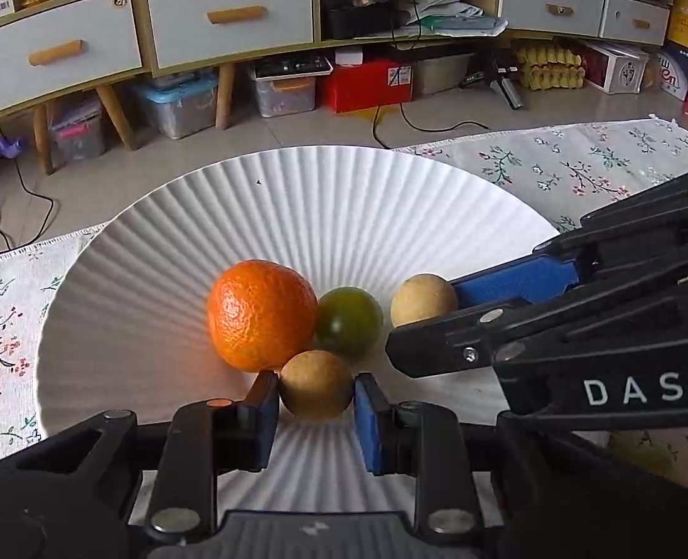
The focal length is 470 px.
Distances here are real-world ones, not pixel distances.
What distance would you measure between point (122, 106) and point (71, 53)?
20.2 cm

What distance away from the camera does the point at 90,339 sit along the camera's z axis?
14.7cm

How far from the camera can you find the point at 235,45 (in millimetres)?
885

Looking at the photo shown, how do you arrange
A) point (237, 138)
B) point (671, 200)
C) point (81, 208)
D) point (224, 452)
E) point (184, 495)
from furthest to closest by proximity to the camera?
point (237, 138) > point (81, 208) > point (671, 200) > point (224, 452) > point (184, 495)

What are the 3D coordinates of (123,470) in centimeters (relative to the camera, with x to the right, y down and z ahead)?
(-4.3, 3.8, 8.0)

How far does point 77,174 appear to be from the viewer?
2.948 ft

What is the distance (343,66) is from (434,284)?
39.32 inches

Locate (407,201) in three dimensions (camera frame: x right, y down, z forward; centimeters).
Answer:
(3.0, -3.7, 21.6)

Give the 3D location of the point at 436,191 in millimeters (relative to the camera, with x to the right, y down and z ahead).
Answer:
(44, -41, 214)

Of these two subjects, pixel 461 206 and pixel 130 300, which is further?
pixel 461 206

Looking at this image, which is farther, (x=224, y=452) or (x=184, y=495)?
(x=224, y=452)

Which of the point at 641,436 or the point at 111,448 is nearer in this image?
the point at 111,448

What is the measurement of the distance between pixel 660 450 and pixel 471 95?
123.3 cm

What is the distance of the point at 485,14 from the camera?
41.21 inches

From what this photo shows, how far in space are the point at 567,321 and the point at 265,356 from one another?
9.6cm

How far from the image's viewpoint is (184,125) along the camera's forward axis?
0.993 m

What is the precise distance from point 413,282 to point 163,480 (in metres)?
0.110

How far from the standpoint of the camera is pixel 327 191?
0.222 m

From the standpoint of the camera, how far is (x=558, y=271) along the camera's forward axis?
138 millimetres

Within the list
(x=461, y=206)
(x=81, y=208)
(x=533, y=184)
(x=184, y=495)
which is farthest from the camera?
(x=81, y=208)

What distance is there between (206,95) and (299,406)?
3.258 ft

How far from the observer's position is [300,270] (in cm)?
20.5

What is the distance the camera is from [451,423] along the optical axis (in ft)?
0.323
